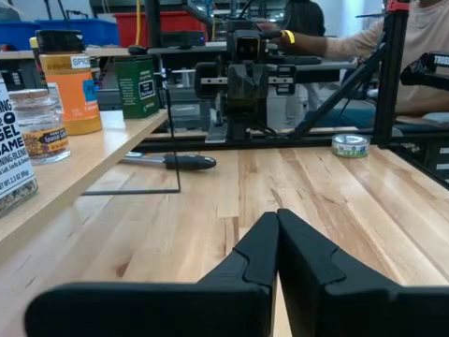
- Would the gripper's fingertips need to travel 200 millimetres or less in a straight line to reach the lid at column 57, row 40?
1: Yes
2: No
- 2: No
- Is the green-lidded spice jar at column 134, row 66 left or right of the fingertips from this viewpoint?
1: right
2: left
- 2: left
